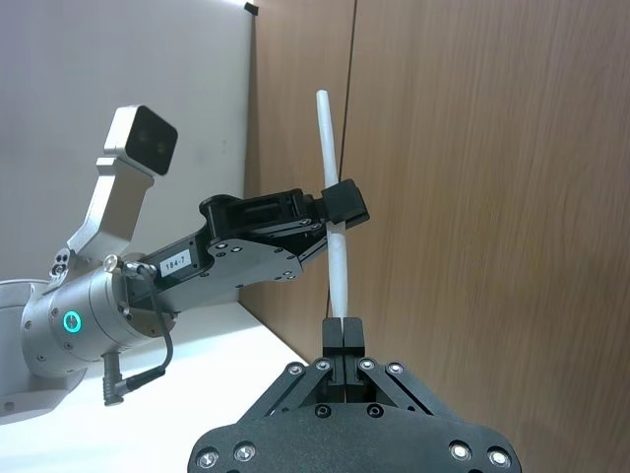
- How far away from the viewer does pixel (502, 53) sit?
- ~37.9 centimeters.
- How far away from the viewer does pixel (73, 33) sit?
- ~66.1 centimeters.
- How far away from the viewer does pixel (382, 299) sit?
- ~54.3 centimeters.
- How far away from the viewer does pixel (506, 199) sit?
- ~38.6 centimeters.
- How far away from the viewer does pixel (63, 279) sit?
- ~24.8 centimeters.
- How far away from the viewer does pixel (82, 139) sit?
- ~70.5 centimeters.
